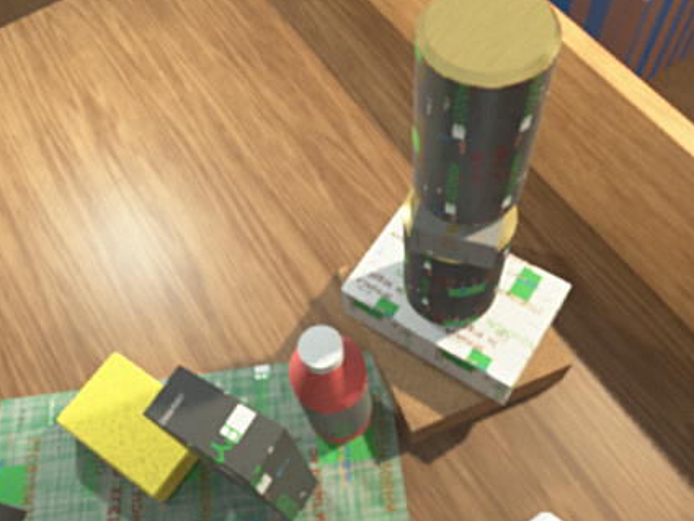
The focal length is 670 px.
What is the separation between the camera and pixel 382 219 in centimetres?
66.8

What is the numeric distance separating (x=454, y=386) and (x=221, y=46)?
0.501 meters

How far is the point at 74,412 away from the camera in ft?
1.837

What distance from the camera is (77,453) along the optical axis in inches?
22.71

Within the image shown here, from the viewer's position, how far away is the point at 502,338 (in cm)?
50.5

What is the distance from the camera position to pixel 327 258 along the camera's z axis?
0.652 m

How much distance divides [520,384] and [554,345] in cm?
4.6

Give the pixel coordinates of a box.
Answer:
(234, 441)

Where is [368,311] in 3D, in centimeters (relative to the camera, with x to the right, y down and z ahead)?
(1.7, 4.1, 53.8)

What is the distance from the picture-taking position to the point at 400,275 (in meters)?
0.538

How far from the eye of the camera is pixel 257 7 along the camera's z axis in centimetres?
83.0

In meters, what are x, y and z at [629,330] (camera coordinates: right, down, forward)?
(0.253, 0.063, 0.592)

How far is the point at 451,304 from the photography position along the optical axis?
18.65 inches

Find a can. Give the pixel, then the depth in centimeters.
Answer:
[479, 97], 29.8 centimeters

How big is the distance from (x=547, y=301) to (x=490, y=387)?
0.081m

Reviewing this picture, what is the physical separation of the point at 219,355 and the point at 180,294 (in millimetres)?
77

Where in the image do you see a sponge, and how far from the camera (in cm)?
(126,430), 54.9 cm

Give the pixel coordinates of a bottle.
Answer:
(332, 384)
